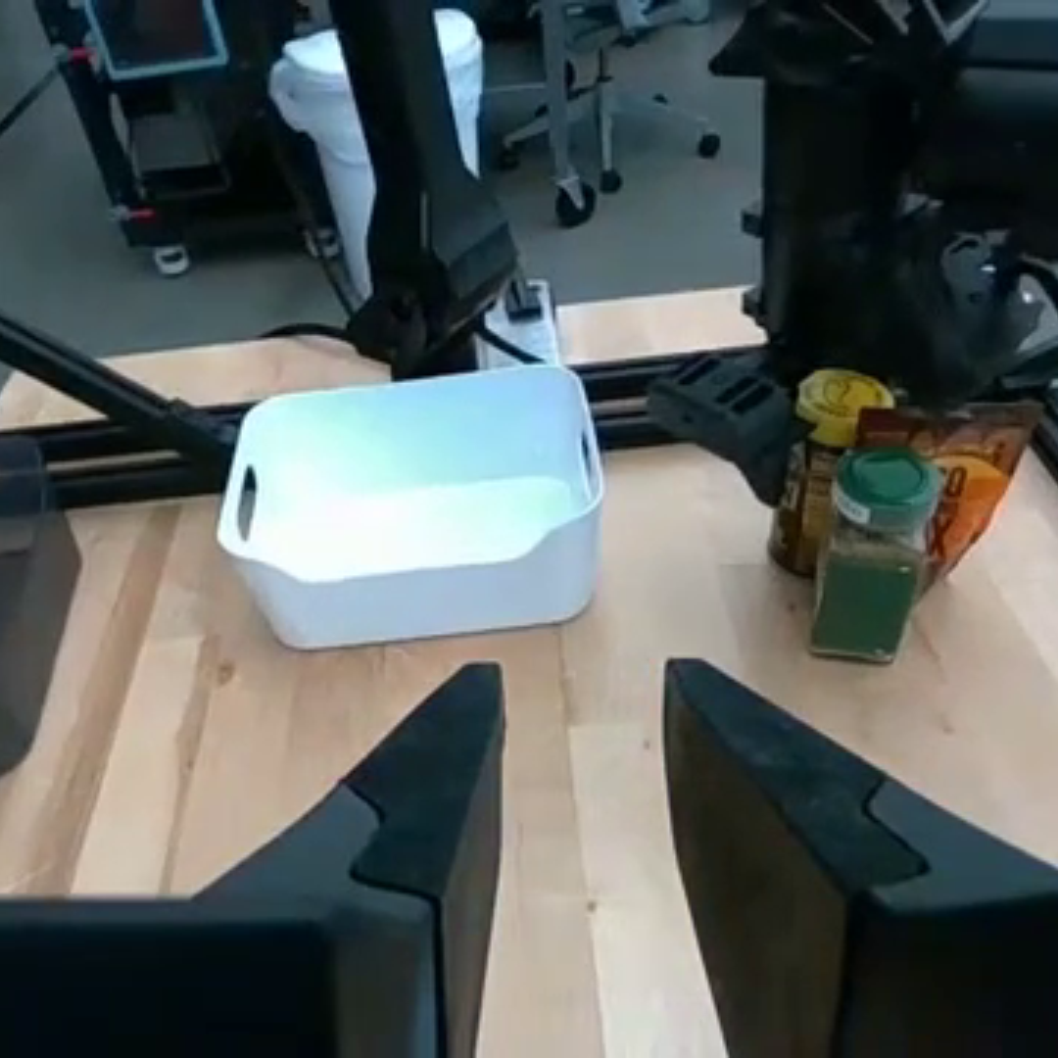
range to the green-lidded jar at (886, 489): 0.415 m
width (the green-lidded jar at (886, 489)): 0.045 m
